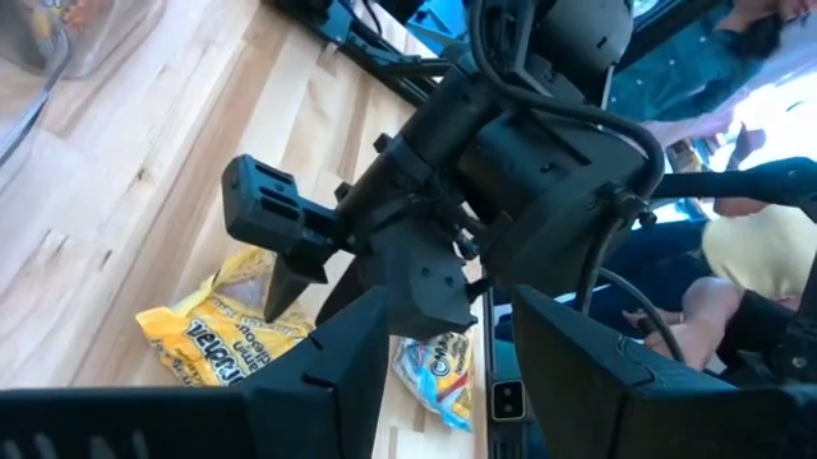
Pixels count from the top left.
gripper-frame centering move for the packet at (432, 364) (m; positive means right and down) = (0.009, 0.207)
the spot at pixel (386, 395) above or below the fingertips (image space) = below
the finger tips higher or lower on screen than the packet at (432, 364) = higher
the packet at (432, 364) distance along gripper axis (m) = 0.246
